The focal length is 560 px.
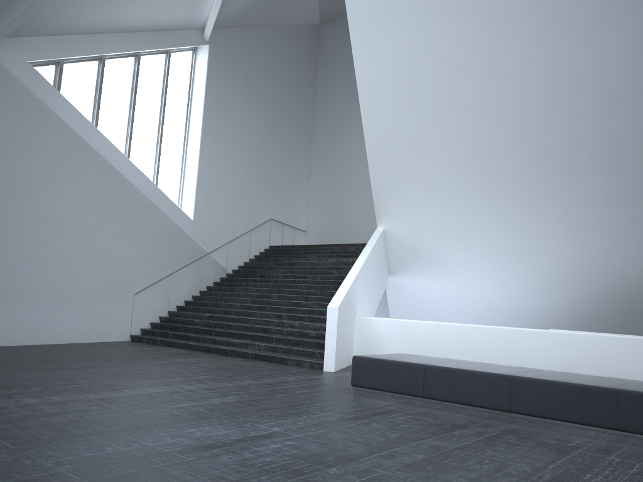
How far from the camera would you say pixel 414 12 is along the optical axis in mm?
10848

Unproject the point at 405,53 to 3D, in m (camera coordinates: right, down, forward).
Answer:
(1.77, -3.94, 11.66)

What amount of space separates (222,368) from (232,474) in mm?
6467

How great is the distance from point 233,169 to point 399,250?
22.3 feet

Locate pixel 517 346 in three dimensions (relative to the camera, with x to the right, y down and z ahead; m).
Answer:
(3.65, 1.96, 10.38)

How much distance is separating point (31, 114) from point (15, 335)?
15.7 feet

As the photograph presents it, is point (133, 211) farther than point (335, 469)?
Yes

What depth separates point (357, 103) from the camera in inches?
971

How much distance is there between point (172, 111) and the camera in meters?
17.6

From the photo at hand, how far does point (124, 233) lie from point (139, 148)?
2.85m

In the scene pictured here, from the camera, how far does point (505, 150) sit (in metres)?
11.8

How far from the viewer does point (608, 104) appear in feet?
32.0

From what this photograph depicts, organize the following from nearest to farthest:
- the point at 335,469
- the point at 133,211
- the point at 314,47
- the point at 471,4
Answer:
1. the point at 335,469
2. the point at 471,4
3. the point at 133,211
4. the point at 314,47

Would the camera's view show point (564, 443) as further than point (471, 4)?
No

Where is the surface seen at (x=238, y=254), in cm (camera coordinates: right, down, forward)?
(-300, 49, 2023)

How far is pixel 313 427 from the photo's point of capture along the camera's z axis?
5.73 metres

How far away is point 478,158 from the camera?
12.5 metres

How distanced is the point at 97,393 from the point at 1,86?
7.89 m

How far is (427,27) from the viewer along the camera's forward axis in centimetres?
1091

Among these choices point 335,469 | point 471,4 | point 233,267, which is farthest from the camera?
point 233,267

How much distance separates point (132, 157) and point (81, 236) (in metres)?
3.40

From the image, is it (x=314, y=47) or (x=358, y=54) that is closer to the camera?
(x=358, y=54)

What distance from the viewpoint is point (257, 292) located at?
16940 millimetres
